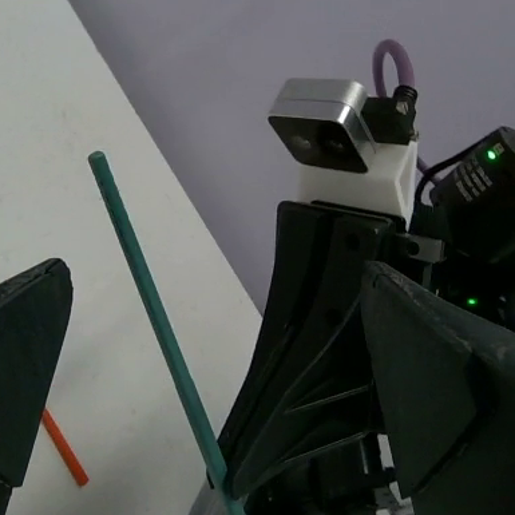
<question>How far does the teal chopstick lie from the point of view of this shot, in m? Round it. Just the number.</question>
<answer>0.20</answer>
